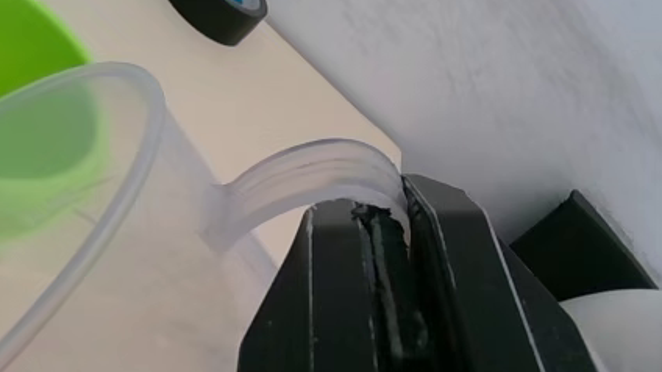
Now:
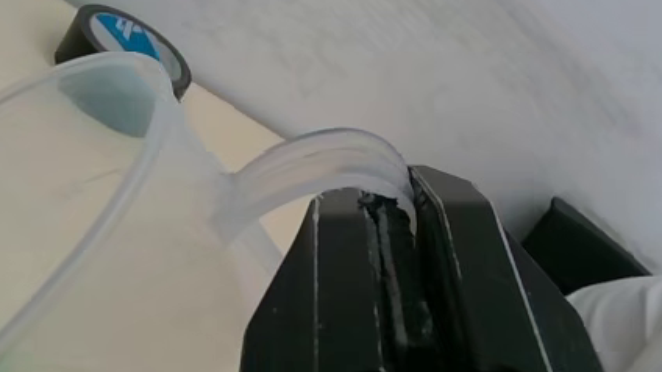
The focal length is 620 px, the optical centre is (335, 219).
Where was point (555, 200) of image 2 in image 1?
[574, 193]
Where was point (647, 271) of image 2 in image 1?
[652, 282]
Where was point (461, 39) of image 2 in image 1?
[512, 26]
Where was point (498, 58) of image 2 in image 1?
[543, 49]
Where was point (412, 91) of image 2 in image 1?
[459, 66]
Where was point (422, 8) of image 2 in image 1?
out of view
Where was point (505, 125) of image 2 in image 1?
[539, 114]
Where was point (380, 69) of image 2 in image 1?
[433, 41]
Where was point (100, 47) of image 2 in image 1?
out of view
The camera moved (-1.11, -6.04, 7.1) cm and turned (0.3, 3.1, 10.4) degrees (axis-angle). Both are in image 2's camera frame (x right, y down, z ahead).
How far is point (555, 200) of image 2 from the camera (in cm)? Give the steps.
Same point in image 1: (574, 193)
Lens distortion: small
Corrected for the turn = (574, 193) rotated by (-0.3, -3.1, -10.4) degrees = (528, 158)
Disparity in y = 158 - 200 = -42 px
Pixels from centre = 158 - 219 = -61 px
Depth = (focal length * move down - pixels from centre * move ahead) / disparity = (620 * (-6.04) - (-61) * 7.1) / (-42) = (-3744.8 - (-433.1)) / (-42) = -3311.7 / (-42) = 78.8 cm
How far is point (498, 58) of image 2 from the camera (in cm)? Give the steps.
Same point in image 1: (543, 49)
Lens distortion: small
Corrected for the turn = (543, 49) rotated by (-0.3, -3.1, -10.4) degrees = (473, 24)
Disparity in y = 24 - 58 = -34 px
Pixels from centre = 24 - 219 = -195 px
Depth = (focal length * move down - pixels from centre * move ahead) / disparity = (620 * (-6.04) - (-195) * 7.1) / (-34) = (-3744.8 - (-1384.5)) / (-34) = -2360.3 / (-34) = 69.4 cm
